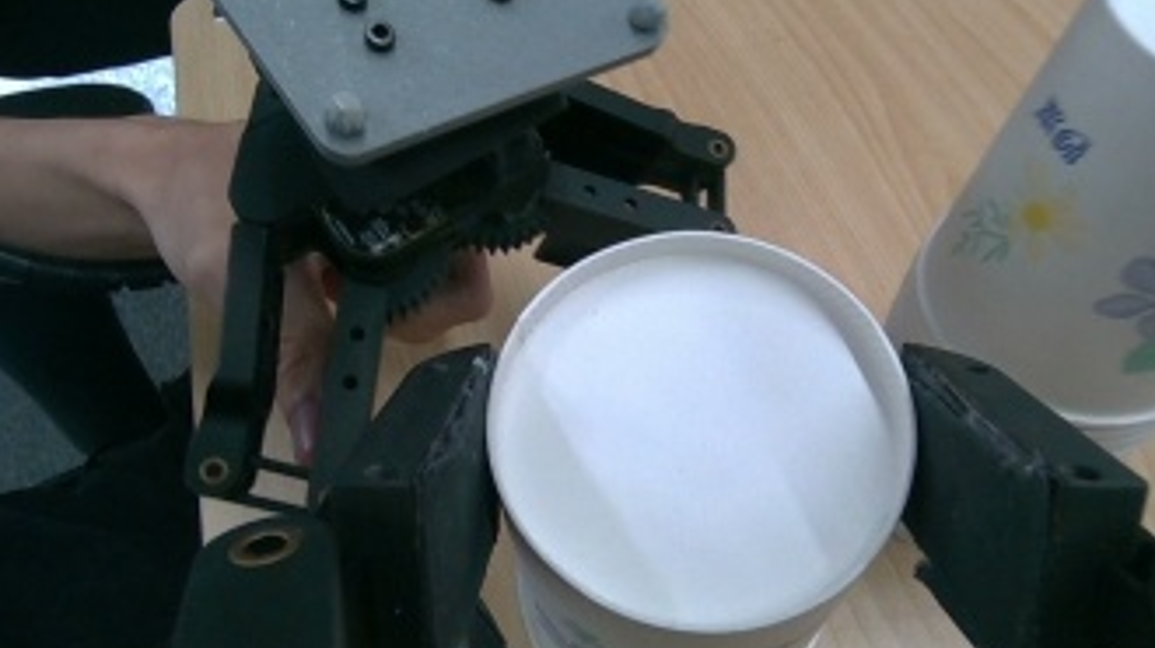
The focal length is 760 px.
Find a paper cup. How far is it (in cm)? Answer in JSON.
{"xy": [698, 429], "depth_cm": 9.3}
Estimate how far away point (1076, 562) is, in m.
0.071
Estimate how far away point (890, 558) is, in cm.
25.3
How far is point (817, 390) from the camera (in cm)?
9.5
